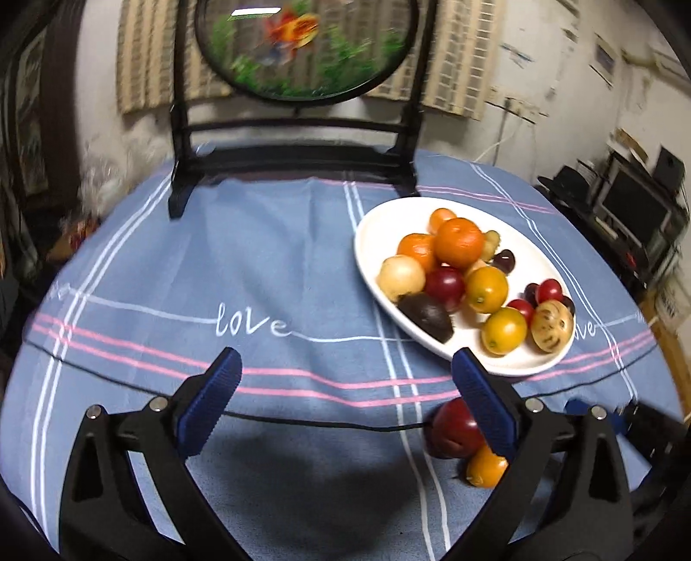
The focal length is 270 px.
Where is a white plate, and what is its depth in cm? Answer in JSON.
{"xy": [397, 219], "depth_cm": 30.1}
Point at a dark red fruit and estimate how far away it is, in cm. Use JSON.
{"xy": [550, 289], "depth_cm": 19.6}
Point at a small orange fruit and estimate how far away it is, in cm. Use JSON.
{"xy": [418, 246], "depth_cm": 23.1}
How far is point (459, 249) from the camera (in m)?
0.20
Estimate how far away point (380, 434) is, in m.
0.15
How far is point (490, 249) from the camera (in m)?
0.28
